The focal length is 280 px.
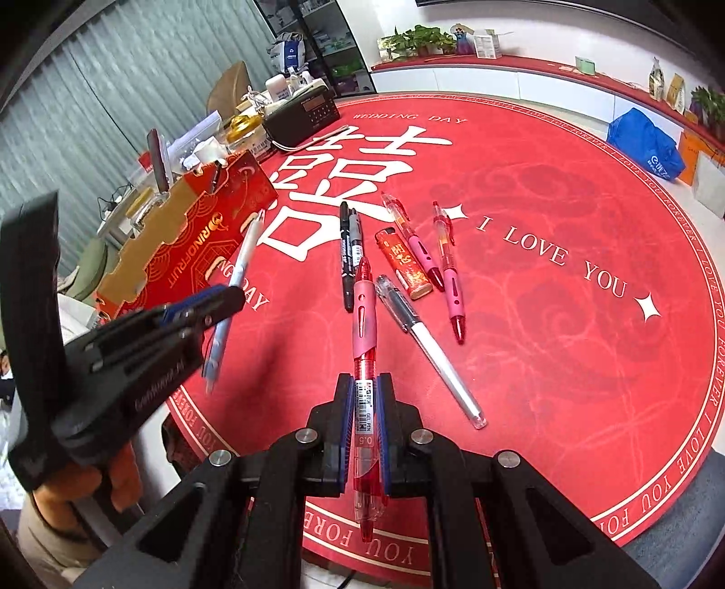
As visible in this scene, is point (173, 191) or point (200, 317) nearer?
point (200, 317)

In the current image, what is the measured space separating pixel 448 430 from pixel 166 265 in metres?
0.318

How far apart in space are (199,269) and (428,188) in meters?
0.283

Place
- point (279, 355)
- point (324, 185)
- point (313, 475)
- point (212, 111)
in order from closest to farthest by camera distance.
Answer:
point (313, 475), point (279, 355), point (324, 185), point (212, 111)

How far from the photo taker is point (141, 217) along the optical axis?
0.535 m

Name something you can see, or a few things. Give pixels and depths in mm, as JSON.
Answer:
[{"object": "red gel pen", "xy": [364, 326], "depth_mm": 130}]

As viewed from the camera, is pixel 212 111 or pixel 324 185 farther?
pixel 212 111

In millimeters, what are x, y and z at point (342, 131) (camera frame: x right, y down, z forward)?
(-43, -333, 444)

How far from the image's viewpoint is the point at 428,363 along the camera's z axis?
178mm

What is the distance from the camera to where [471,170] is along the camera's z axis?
268 millimetres

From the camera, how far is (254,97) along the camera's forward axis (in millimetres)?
433

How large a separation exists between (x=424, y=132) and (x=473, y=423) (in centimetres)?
39.0

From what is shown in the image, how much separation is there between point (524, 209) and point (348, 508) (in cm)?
27.9

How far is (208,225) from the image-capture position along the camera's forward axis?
11.48 inches

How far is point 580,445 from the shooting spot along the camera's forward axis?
0.377ft

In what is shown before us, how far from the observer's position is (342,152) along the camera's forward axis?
1.273 feet

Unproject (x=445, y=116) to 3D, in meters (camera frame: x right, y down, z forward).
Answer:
(0.130, -0.316, 0.364)

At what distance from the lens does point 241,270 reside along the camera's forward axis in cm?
18.4
